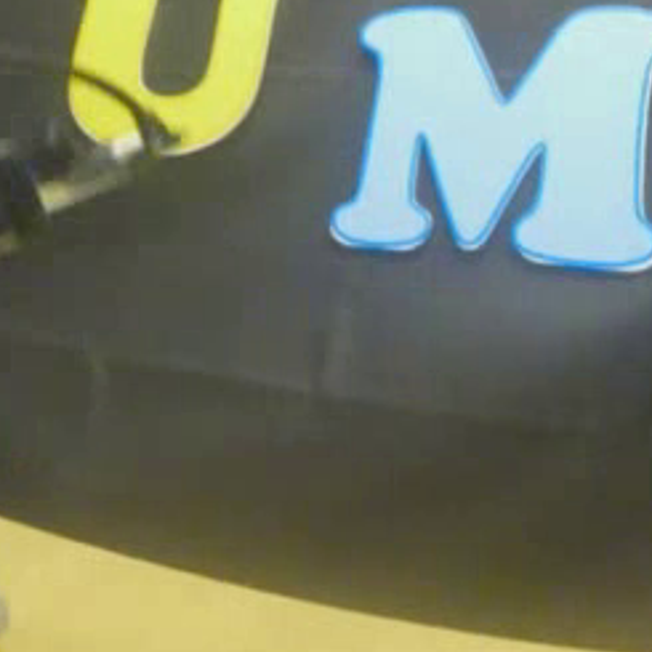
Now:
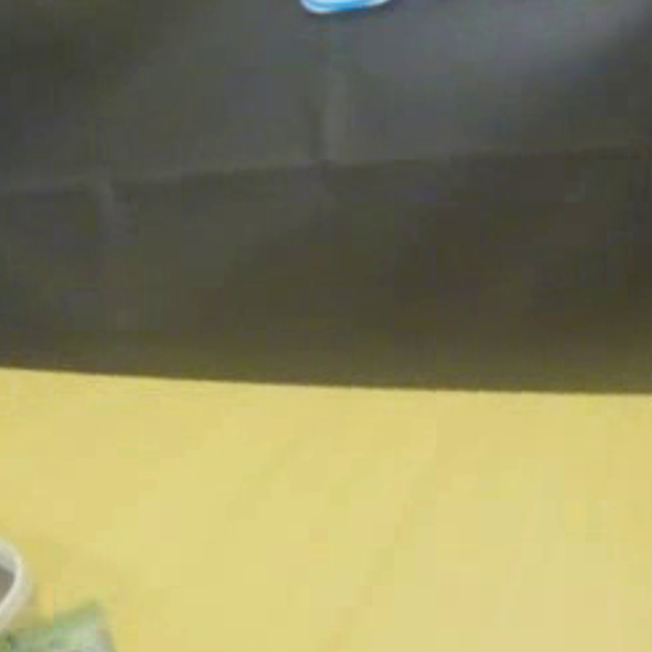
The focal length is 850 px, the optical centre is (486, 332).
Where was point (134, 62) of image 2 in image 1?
[155, 240]
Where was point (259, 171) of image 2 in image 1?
[254, 382]
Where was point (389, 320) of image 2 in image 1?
[348, 543]
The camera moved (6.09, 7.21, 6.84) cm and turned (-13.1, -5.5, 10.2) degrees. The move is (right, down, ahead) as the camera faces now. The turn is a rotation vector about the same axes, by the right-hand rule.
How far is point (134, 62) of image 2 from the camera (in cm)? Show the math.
Match in image 1: (155, 240)
Lens distortion: too large to triangulate
Depth ~ 78.0 cm
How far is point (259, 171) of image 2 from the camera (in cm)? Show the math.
Match in image 1: (254, 382)
Lens distortion: too large to triangulate
Depth ~ 77.7 cm
